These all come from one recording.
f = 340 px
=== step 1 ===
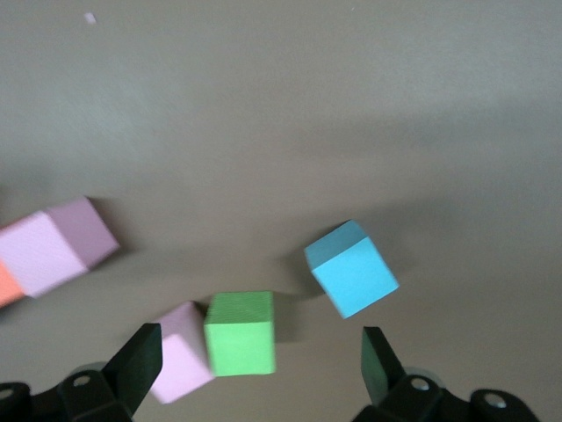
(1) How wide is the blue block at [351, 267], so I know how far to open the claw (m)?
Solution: 0.061
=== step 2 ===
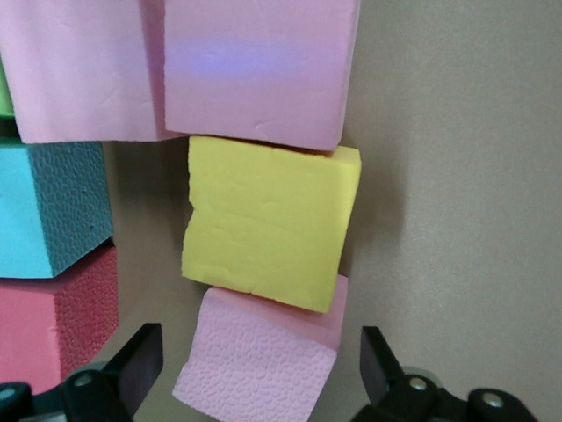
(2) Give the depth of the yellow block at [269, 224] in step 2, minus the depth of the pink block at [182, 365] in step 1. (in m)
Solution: -0.204
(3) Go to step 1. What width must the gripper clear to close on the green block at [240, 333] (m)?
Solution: 0.066
